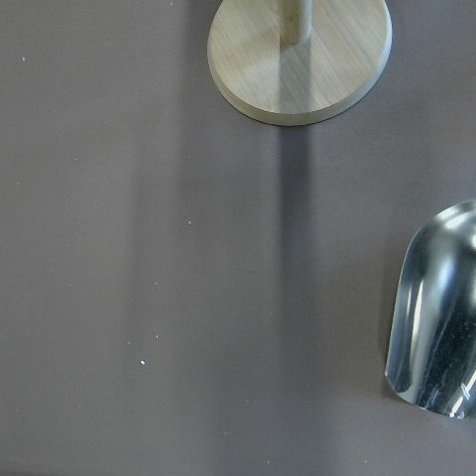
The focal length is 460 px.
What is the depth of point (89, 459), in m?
0.36
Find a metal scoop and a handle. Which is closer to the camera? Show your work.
Metal scoop: pixel (451, 362), depth ≈ 30.2 cm
Handle: pixel (291, 19), depth ≈ 35.2 cm
Compare the depths: 30.2 < 35.2
Closer to the camera: metal scoop
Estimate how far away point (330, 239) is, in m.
0.35
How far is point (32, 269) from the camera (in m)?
0.41
